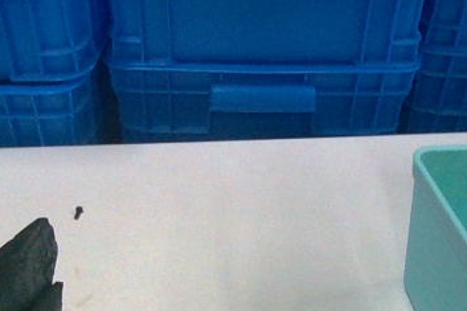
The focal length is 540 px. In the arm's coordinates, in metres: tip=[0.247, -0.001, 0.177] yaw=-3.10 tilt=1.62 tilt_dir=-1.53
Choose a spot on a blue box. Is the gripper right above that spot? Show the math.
Blue box: pixel (443, 236)
Where the gripper would land: below the image
Offset right in the image ≈ 0.105 m
Offset up in the image ≈ 0.138 m
Image right, in the arm's axes = (cos(yaw), sin(yaw)) = (cos(-3.10), sin(-3.10)) = (-0.999, -0.042)
Image up, in the arm's axes = (-sin(yaw), cos(yaw)) = (0.042, -0.999)
Move = offset right × image right + offset up × image up = 0.105 × (-0.999, -0.042) + 0.138 × (0.042, -0.999) = (-0.099, -0.142) m
Goal = tip + move = (0.247, -0.001) + (-0.099, -0.142) = (0.148, -0.143) m
Length of the move = √((-0.099)² + (-0.142)²) = 0.173 m
Lined up (within 0.02 m)? 0.173 ≥ 0.02, so no
